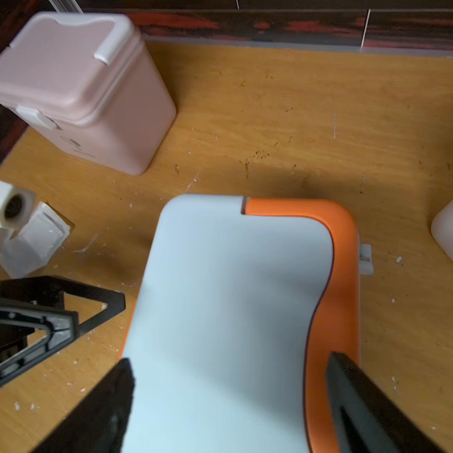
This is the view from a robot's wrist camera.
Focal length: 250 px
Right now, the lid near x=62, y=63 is 416 millimeters from the gripper tips.
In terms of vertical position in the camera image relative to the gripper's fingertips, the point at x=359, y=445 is further down.
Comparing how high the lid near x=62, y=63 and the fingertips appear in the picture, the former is higher.
